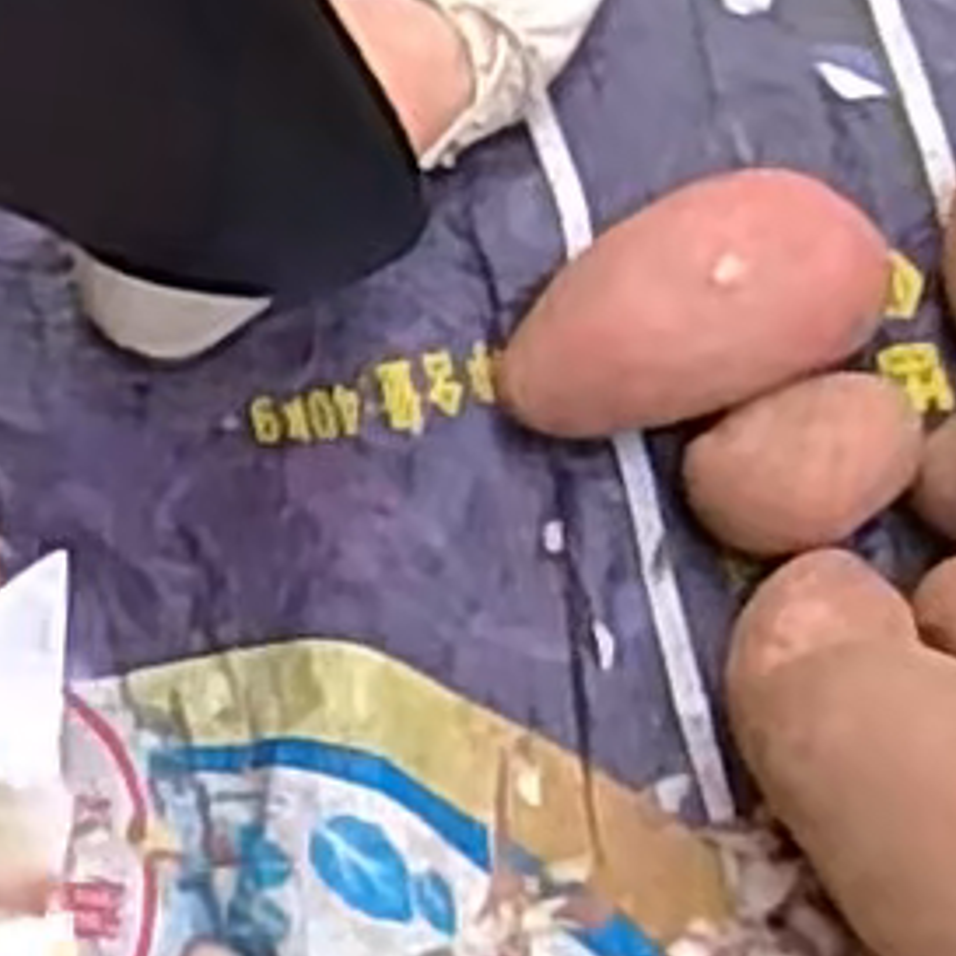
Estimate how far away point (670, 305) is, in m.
0.78
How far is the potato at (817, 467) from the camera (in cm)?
79.1
